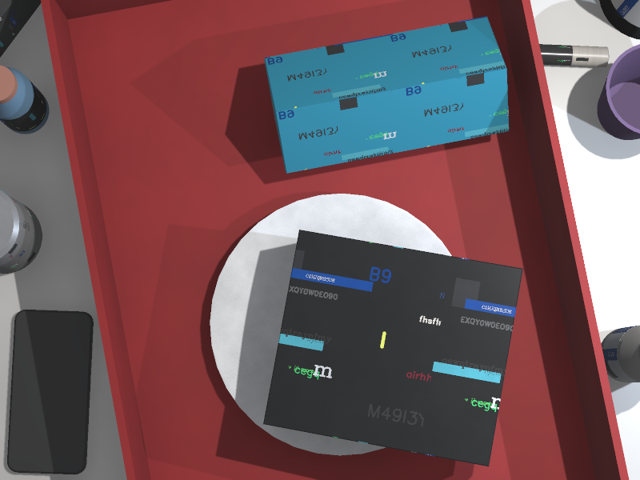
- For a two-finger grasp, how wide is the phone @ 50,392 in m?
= 0.07
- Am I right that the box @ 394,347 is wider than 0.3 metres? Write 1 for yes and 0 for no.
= 0
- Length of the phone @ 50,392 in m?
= 0.14
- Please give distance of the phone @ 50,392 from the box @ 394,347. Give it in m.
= 0.32
